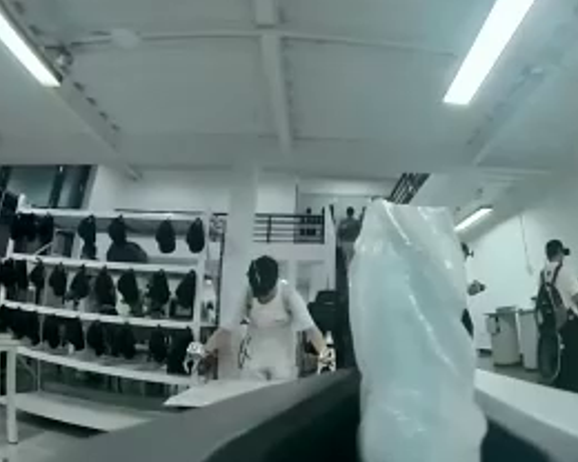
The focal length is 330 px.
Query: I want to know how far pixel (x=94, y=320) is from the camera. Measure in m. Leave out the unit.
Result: 2.59
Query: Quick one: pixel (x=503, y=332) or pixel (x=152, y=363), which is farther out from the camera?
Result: pixel (x=503, y=332)
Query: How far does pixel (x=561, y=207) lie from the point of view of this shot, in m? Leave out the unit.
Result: 3.01
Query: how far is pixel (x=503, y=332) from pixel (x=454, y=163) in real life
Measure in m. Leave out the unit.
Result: 2.38
